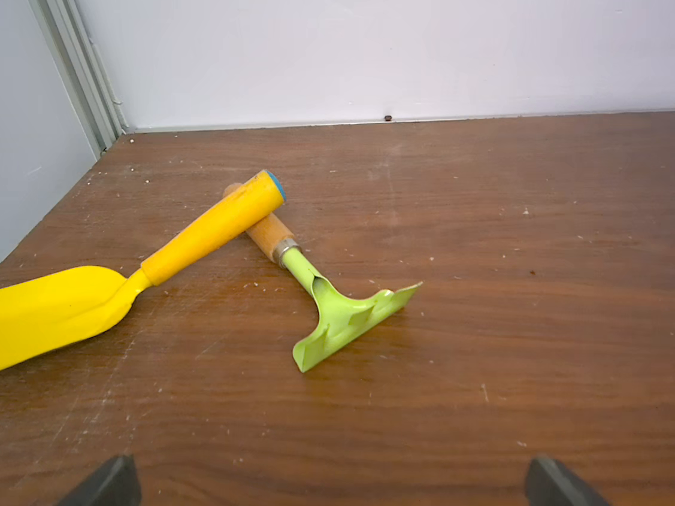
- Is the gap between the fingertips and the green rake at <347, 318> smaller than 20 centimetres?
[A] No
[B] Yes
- [B]
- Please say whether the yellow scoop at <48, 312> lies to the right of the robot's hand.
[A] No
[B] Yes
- [A]
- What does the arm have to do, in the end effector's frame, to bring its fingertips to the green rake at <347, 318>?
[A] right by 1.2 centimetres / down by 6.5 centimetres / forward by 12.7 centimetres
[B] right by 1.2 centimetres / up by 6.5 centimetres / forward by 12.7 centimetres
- [A]
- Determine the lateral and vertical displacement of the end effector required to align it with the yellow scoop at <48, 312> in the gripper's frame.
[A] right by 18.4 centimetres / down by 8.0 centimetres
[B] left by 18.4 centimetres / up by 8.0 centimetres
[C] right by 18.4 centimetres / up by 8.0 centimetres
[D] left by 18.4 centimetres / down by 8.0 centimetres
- [D]
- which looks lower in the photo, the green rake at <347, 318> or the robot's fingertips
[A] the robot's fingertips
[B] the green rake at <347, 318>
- [A]
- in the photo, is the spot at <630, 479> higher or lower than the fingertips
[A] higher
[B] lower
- [B]
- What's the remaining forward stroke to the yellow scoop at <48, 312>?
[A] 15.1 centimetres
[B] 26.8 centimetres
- [A]
